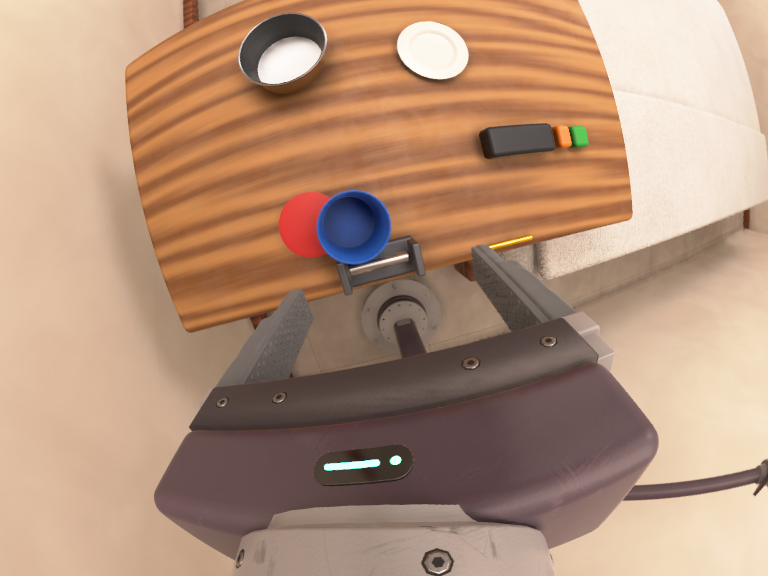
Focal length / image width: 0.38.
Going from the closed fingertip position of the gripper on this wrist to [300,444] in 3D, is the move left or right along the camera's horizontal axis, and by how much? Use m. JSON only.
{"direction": "left", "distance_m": 0.021}

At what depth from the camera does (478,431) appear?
47mm

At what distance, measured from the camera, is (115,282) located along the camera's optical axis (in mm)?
483

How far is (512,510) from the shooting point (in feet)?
0.107

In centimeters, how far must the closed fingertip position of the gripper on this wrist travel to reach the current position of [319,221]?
20.1

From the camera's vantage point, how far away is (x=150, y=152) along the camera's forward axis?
0.371 meters

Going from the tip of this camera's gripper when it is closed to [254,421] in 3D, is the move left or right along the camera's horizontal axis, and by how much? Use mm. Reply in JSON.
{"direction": "left", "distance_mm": 36}

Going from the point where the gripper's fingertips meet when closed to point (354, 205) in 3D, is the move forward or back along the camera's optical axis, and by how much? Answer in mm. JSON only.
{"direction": "forward", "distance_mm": 247}

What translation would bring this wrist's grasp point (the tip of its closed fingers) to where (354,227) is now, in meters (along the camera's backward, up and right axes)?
(-0.257, 0.091, -0.048)

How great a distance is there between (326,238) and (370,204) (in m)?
0.080

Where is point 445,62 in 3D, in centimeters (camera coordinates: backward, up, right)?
(-37.1, 36.6, 10.0)

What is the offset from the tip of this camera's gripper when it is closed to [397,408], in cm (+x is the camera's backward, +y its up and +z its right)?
(12.6, -2.8, 0.0)

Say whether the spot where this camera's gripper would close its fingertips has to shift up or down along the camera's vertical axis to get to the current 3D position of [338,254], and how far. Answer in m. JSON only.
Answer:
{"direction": "up", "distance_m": 0.042}

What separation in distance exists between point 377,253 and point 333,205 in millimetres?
118

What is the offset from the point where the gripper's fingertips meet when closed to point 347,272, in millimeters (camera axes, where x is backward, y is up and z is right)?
(-237, 20, -56)

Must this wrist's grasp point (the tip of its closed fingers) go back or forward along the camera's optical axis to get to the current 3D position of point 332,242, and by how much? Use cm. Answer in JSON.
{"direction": "forward", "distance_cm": 24.9}

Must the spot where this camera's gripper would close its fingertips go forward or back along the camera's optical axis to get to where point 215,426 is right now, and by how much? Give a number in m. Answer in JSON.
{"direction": "back", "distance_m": 0.121}

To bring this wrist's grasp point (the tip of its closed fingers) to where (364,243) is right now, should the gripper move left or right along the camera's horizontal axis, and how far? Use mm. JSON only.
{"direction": "left", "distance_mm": 33}

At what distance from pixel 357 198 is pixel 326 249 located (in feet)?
0.379

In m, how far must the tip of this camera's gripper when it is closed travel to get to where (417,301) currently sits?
1.084
